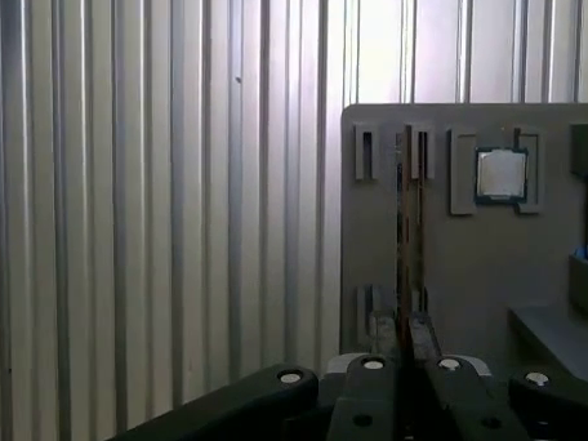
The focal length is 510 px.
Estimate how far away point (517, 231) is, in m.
0.35
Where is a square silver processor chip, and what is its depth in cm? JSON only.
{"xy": [500, 168], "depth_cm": 33.8}
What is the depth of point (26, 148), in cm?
34.4
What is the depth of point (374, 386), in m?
0.10
